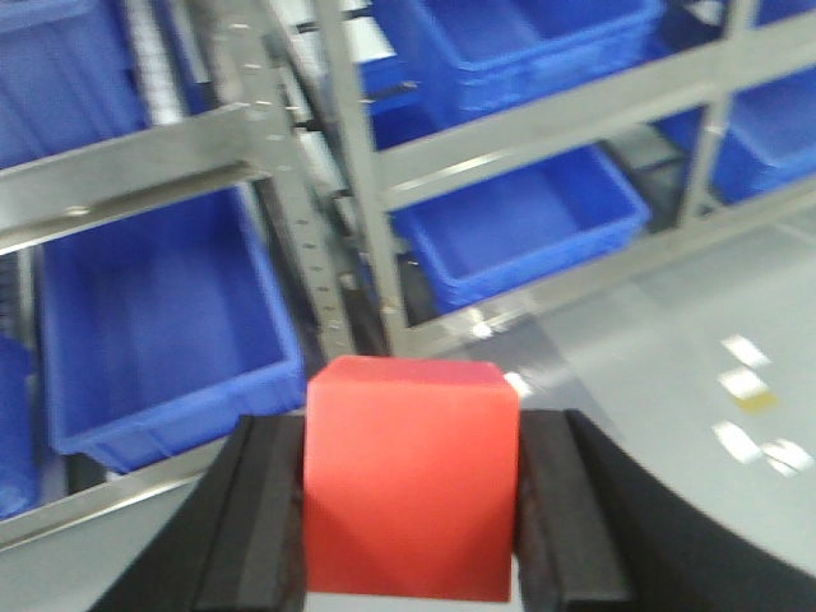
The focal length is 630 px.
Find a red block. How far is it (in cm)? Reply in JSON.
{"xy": [412, 474], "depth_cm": 10.1}
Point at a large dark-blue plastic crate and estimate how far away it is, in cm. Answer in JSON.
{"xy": [168, 334], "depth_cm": 108.6}
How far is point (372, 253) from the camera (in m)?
1.091
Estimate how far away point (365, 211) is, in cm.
97.2
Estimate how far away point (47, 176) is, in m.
0.671
